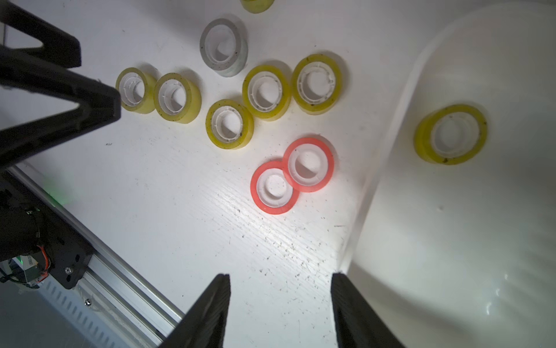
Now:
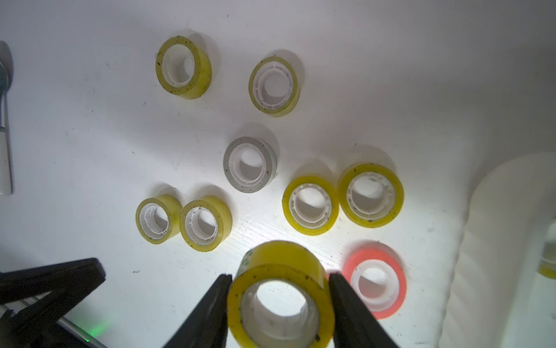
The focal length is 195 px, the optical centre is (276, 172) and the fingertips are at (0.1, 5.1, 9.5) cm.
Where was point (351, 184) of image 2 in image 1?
[302, 72]
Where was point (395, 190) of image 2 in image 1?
[336, 79]
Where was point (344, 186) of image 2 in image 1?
[296, 75]
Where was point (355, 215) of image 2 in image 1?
[300, 98]
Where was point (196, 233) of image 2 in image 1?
[167, 106]
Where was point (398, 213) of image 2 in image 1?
[337, 101]
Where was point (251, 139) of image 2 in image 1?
[227, 21]
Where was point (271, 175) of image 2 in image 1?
[238, 57]
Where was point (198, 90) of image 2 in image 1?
out of view
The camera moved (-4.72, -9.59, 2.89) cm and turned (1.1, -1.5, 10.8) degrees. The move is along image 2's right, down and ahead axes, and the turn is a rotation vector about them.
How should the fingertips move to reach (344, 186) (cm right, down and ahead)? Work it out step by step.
Match in image 1: (296, 75)
Lens distortion: small, but non-square pixels can throw off triangulation
Depth by eye ≈ 16.1 cm
Right of the camera = (x - centre x) * depth / focal length = (344 - 276) * 16.1 / 195 = 5.6 cm
Down from the camera = (y - centre y) * depth / focal length = (186 - 172) * 16.1 / 195 = 1.2 cm
Offset = (right, down, depth) - fingertips = (5.6, 1.2, 16.1) - (0.1, 5.1, 9.5) = (5.5, -3.9, 6.6) cm
Between the fingers? no
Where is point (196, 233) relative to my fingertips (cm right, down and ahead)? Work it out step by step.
Match in image 1: (167, 106)
Lens distortion: small, but non-square pixels can throw off triangulation
Depth by eye ≈ 19.1 cm
Right of the camera ≈ -7.9 cm
Down from the camera ≈ 5.5 cm
Offset = (right, down, depth) - fingertips = (-7.9, 5.5, 19.1) - (0.1, 5.1, 9.5) = (-8.0, 0.4, 9.6) cm
Between the fingers? no
